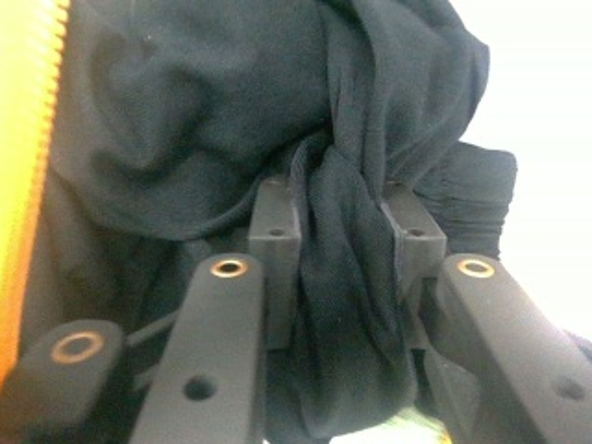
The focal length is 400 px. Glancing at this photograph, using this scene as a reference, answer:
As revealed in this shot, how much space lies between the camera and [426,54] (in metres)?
0.11

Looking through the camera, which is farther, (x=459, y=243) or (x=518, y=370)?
(x=459, y=243)

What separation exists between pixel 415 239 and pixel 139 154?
80 millimetres

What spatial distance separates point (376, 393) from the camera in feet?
0.31

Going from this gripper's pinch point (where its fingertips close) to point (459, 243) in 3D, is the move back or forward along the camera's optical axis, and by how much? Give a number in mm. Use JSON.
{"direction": "forward", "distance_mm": 28}

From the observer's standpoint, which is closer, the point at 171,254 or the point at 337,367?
the point at 337,367

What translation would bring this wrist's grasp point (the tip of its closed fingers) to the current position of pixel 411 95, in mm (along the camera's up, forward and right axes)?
(30, 2, 25)

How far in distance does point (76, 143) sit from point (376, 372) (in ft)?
0.34

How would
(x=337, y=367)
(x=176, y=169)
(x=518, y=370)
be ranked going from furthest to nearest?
(x=176, y=169), (x=337, y=367), (x=518, y=370)

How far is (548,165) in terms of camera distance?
152 mm

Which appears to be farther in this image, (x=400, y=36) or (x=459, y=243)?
(x=459, y=243)

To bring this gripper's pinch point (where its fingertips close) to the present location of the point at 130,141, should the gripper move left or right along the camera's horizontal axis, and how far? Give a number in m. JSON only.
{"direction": "left", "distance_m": 0.055}

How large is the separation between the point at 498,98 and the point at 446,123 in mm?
67

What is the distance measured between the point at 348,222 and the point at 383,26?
0.05 m

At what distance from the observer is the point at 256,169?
0.12 m

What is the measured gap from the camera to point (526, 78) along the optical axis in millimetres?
172

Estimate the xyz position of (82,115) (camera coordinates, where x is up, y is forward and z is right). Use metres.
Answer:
(0.030, 0.116, -0.061)

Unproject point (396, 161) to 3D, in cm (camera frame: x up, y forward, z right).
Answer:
(1.8, 11.7, 3.0)

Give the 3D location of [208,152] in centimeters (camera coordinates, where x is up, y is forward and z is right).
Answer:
(2.0, 11.5, -2.5)

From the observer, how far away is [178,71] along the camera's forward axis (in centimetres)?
10.9

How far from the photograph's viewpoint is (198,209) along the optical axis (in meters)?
0.12

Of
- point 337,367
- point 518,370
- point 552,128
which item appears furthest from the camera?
point 552,128

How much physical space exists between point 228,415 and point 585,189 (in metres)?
0.15

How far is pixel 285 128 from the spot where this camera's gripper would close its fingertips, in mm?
23

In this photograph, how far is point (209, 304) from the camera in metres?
0.07

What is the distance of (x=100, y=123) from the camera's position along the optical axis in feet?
0.38
